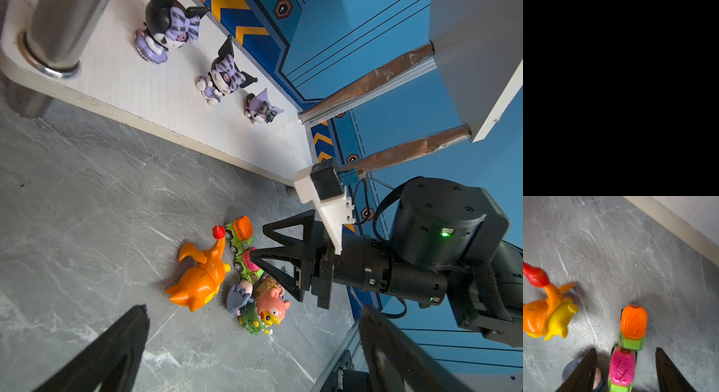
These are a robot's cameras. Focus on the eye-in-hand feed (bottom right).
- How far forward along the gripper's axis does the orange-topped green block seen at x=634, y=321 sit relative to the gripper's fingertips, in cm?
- The along-axis distance from the fingertips to the orange-topped green block seen at x=634, y=321 works out to 1.9 cm.
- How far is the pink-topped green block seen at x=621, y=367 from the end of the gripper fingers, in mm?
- The pink-topped green block seen at x=621, y=367 sits 22 mm from the gripper's fingertips.
